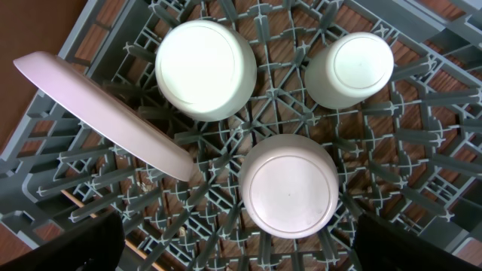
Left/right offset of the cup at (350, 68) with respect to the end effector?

right: 9.7cm

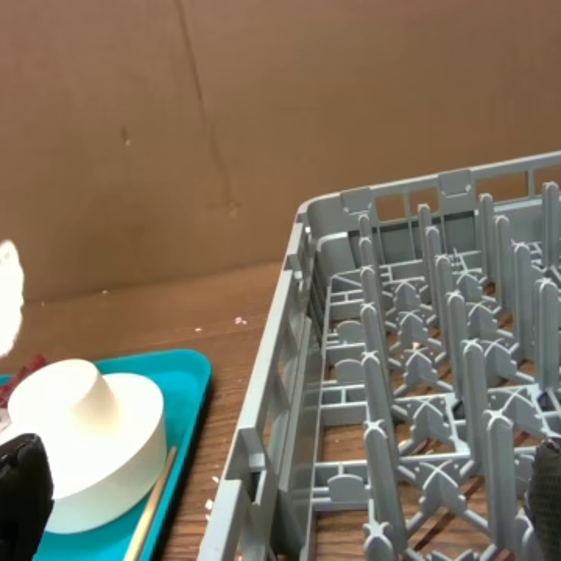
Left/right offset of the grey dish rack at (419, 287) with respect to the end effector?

right: 12.2cm

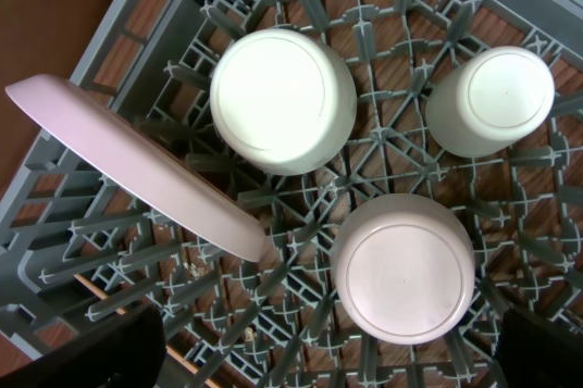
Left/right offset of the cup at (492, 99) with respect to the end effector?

right: 9.7cm

